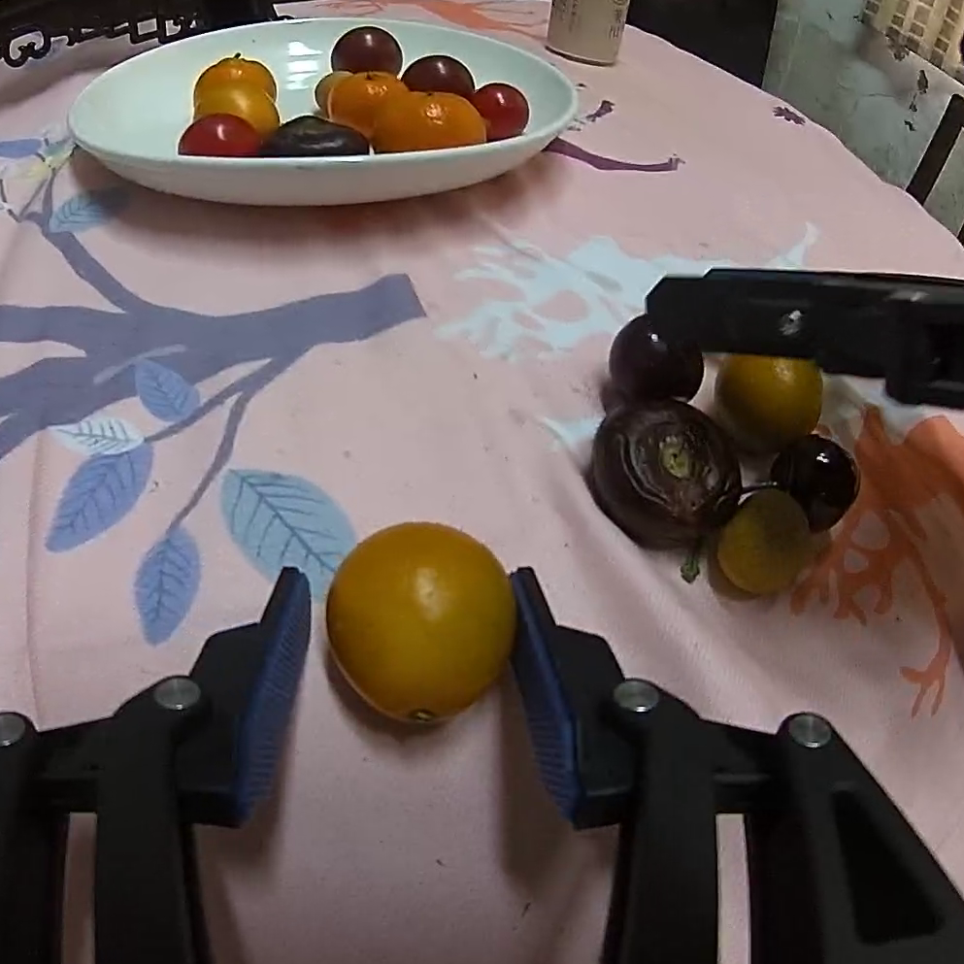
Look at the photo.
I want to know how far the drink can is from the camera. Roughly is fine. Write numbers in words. Three hundred ninety-one millimetres
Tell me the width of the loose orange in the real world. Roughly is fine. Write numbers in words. Thirty-five millimetres
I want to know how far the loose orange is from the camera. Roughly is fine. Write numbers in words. Ninety-five millimetres
